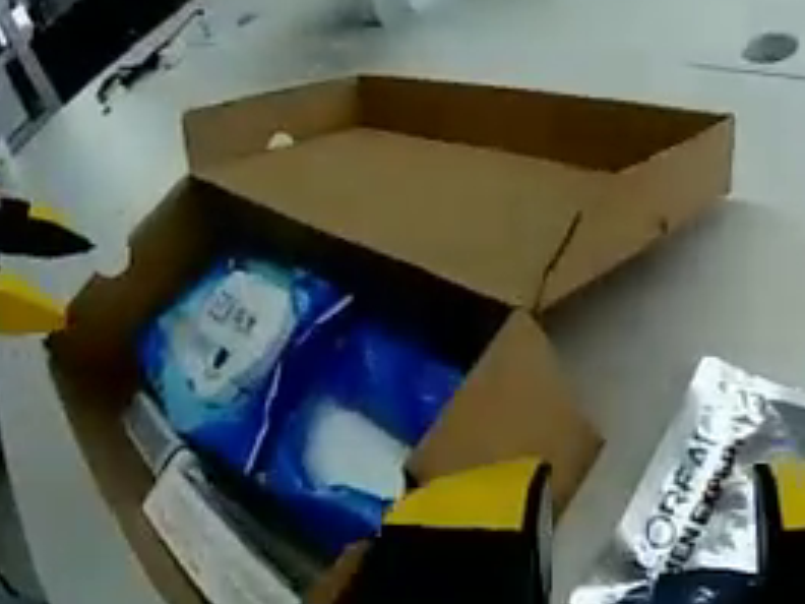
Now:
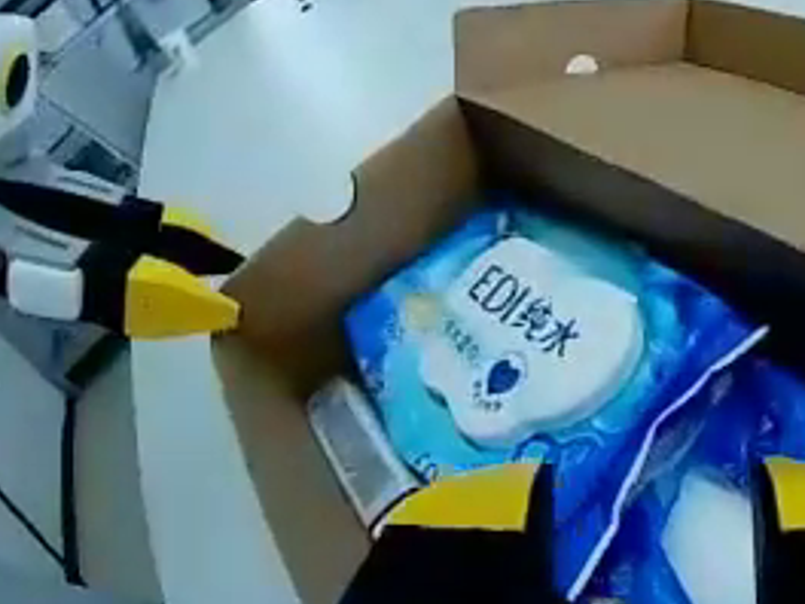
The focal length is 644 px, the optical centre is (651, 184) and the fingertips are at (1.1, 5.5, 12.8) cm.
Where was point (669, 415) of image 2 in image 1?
[290, 354]
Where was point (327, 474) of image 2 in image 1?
[134, 455]
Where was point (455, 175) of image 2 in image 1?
[194, 232]
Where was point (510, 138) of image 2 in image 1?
[224, 201]
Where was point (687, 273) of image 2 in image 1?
[318, 273]
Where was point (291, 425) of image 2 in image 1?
[109, 426]
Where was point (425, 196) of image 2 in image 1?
[176, 250]
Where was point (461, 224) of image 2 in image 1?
[206, 268]
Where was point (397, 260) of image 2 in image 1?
[165, 299]
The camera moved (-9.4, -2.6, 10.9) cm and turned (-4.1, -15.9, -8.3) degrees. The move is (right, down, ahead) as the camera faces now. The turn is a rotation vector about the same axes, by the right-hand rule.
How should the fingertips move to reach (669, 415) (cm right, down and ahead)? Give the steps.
In image 1: (290, 354)
Lens distortion: too large to triangulate
Depth ≈ 17.0 cm
Right of the camera ≈ 0.5 cm
Down from the camera ≈ 6.4 cm
From the fingertips = (right, down, depth) - fingertips = (0.5, 6.4, 17.0) - (1.1, 5.5, 12.8) = (-0.6, 0.9, 4.2) cm
Between the fingers? no
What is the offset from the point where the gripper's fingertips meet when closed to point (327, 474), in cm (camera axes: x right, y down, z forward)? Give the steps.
In image 1: (134, 455)
Lens distortion: too large to triangulate
Depth ≈ 20.7 cm
Right of the camera ≈ -12.4 cm
Down from the camera ≈ 11.2 cm
From the fingertips = (right, down, depth) - fingertips = (-12.4, 11.2, 20.7) - (1.1, 5.5, 12.8) = (-13.5, 5.7, 7.9) cm
Between the fingers? no
